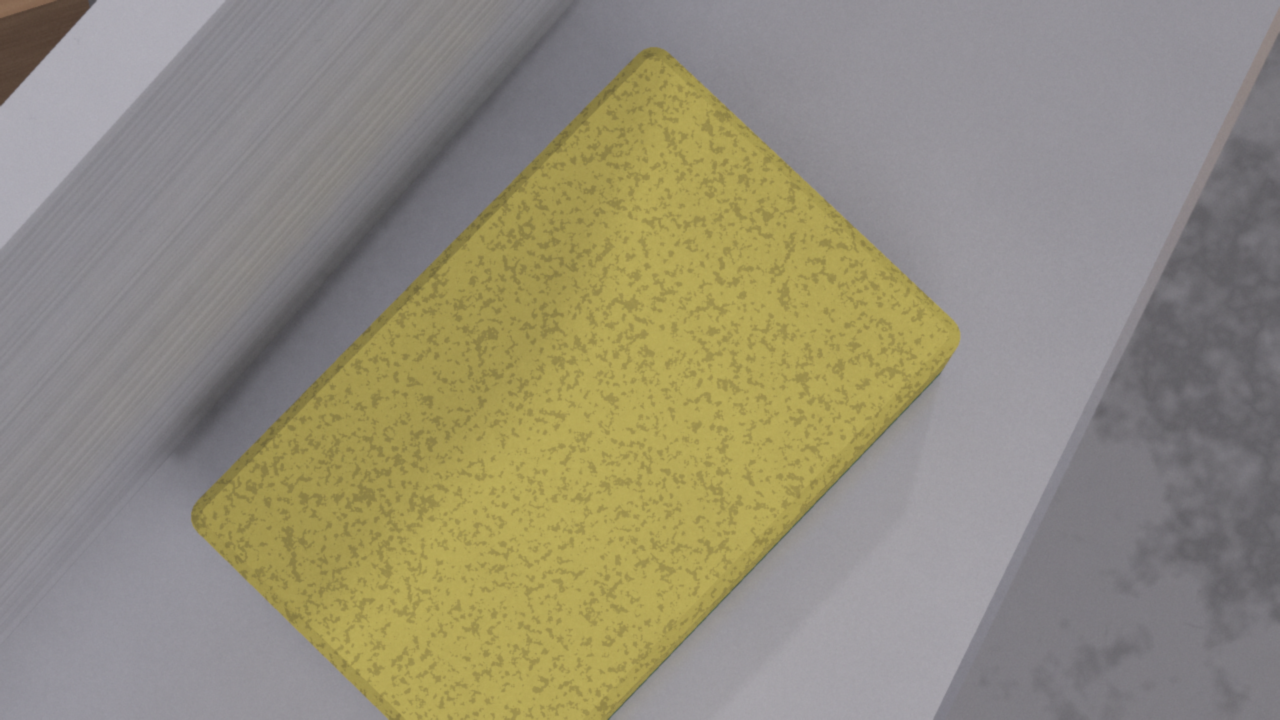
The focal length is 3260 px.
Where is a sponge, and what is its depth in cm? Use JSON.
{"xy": [580, 418], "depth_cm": 52.2}
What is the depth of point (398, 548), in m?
0.519
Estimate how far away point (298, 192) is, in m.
0.494
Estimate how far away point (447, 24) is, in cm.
49.7
